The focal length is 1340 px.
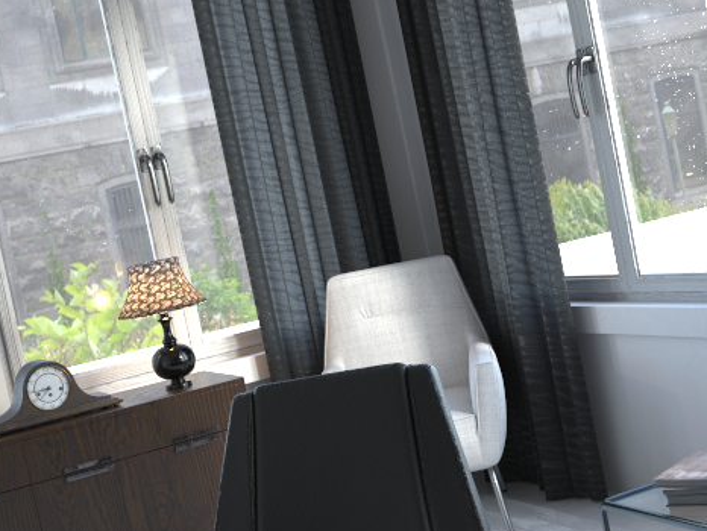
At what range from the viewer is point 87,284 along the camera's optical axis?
441cm

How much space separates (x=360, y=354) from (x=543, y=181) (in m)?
0.88

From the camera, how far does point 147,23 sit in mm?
4519

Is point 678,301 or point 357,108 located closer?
point 678,301

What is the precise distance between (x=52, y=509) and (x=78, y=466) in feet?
0.46

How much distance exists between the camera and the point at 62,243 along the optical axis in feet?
14.4

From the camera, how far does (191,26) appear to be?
15.0 ft

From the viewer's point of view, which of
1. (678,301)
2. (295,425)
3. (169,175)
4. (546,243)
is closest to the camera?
(295,425)

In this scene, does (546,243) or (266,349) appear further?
(266,349)

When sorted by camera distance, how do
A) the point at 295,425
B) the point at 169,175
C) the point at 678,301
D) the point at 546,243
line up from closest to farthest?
the point at 295,425 < the point at 678,301 < the point at 546,243 < the point at 169,175

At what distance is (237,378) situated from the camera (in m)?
4.08

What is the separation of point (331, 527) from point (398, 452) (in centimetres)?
17

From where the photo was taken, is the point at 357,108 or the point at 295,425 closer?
the point at 295,425

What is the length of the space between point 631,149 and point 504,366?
0.95 m

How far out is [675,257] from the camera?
3.87 metres

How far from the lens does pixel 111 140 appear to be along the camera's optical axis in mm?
4455

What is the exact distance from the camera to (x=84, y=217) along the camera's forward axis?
4.41 meters

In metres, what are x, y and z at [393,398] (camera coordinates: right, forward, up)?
(0.07, 2.31, -0.23)

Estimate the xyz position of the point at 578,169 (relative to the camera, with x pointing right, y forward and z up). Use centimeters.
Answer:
(69, 419, 30)

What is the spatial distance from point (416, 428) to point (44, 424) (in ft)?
6.36

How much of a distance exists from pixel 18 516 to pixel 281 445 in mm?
1717

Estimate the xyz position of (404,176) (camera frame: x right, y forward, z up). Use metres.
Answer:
(0.18, 4.90, 0.32)

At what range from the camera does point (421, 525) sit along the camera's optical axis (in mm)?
2229
